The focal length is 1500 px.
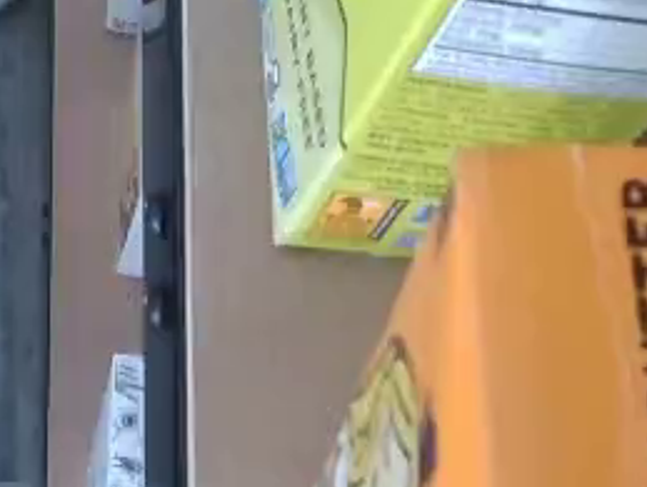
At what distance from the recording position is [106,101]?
40.48 inches

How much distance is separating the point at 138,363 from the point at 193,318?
489mm

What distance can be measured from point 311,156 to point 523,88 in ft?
0.15

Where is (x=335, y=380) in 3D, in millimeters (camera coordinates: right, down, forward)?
(2, 26, 284)

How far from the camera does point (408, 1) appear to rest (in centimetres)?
22.1

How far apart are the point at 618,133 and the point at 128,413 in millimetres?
535

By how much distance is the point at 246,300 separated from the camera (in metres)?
0.29

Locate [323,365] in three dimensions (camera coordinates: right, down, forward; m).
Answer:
(0.000, 0.023, 0.285)

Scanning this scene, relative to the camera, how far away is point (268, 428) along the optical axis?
27.8 cm

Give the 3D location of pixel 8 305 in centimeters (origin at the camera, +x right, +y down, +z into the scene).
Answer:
(-21.5, 4.3, 103.1)

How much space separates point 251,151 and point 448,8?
94 millimetres

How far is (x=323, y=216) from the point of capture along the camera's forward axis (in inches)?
10.89

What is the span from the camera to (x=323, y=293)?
29.0cm

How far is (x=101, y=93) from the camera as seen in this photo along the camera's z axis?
1.03 meters

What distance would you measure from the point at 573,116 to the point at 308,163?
0.05m

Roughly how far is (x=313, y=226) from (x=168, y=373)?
4.8 cm

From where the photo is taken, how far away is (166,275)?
0.32 m

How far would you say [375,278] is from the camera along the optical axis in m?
0.29
